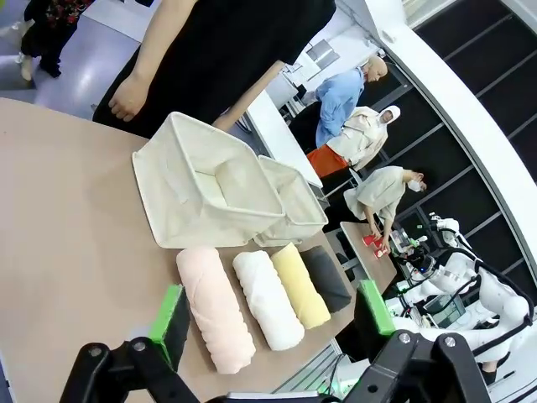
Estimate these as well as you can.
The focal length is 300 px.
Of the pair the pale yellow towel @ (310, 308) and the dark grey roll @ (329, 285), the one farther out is the dark grey roll.
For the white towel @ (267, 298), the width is 8.1 centimeters.
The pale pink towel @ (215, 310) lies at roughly 45.1 centimeters from the camera.
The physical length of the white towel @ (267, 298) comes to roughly 21.3 centimeters.
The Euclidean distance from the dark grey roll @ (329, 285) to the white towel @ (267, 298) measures 34.1 centimeters.
